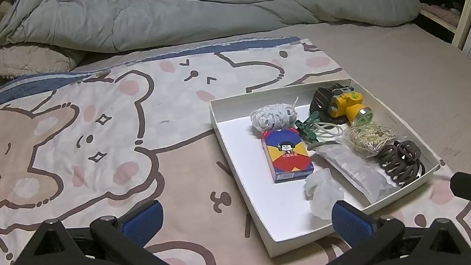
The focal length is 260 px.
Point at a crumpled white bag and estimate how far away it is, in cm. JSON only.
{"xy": [323, 191], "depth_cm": 31.9}
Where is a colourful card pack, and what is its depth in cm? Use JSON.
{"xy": [287, 155], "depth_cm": 38.0}
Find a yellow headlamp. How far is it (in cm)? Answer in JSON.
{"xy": [346, 103], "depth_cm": 45.0}
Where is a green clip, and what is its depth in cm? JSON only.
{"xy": [309, 128], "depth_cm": 42.4}
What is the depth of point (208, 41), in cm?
74.2
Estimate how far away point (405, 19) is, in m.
0.964
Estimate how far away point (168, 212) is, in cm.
32.5
